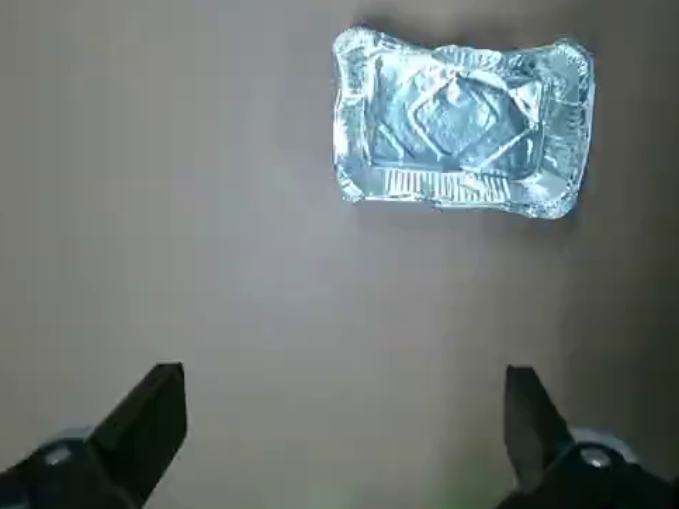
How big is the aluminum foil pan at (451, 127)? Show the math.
Real size ≈ 22.7 cm
Opposite edges: (335, 115), (589, 130)
Size in pixels = √((589 − 335)² + (130 − 115)²) = 254 px
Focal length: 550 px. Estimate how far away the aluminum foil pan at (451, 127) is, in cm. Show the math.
Depth = focal length × real size ÷ size in pixels = 550 × 22.7 ÷ 254 = 49.2 cm
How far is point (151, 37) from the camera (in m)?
0.53
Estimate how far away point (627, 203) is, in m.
0.53
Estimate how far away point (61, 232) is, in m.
0.59
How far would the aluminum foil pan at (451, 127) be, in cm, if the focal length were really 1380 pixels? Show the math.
Depth = focal length × real size ÷ size in pixels = 1380 × 22.7 ÷ 254 = 123.3 cm
